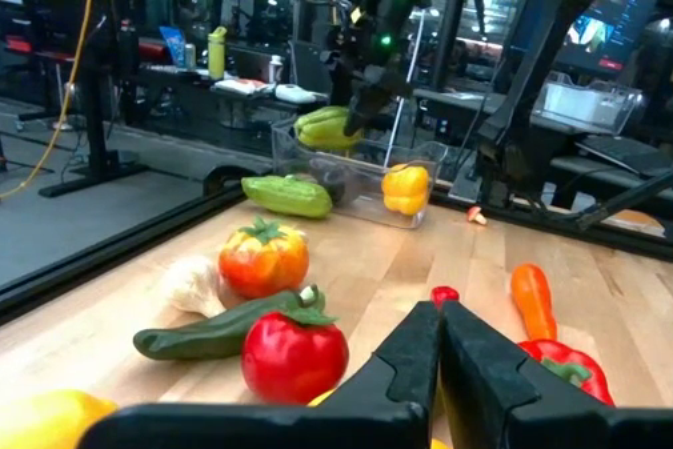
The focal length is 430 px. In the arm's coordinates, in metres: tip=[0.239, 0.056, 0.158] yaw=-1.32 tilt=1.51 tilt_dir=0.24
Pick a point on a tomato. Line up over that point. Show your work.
Tomato: pixel (295, 356)
Where the gripper would land: below the picture
Offset right in the picture ≈ -0.056 m
Offset up in the picture ≈ 0.133 m
Picture right, in the arm's axes = (cos(yaw), sin(yaw)) = (cos(-1.32), sin(-1.32)) = (0.248, -0.969)
Picture up, in the arm's axes = (-sin(yaw), cos(yaw)) = (0.969, 0.248)
Move = offset right * picture right + offset up * picture up = -0.056 * (0.248, -0.969) + 0.133 * (0.969, 0.248) = (0.115, 0.087) m
Goal = tip + move = (0.239, 0.056) + (0.115, 0.087) = (0.354, 0.143) m
Distance to move = sqrt(0.115^2 + 0.087^2) = 0.144 m
Lined up to begin with (within 0.02 m)? 0.144 >= 0.02, so no
